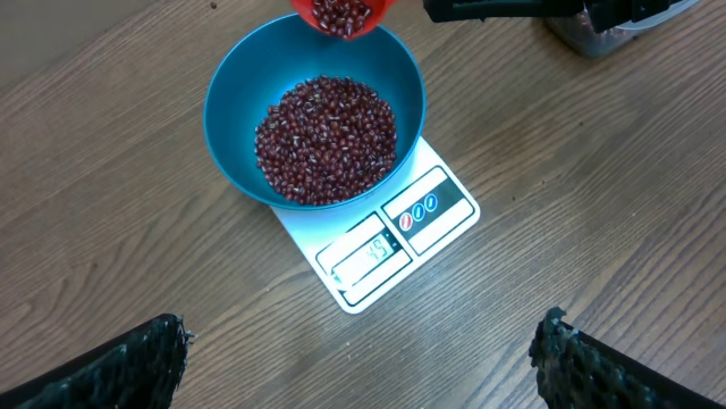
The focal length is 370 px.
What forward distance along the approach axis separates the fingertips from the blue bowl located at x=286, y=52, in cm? 27.8 cm
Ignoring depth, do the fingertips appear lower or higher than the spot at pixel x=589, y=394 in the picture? higher
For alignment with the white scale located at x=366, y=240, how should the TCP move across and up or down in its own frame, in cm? right by 0.2 cm; down by 10.0 cm
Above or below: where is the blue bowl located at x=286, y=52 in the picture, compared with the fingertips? above
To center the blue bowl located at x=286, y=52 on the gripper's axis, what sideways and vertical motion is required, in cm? left by 6.9 cm; up by 5.0 cm
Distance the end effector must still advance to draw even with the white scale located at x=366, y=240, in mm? 211 mm
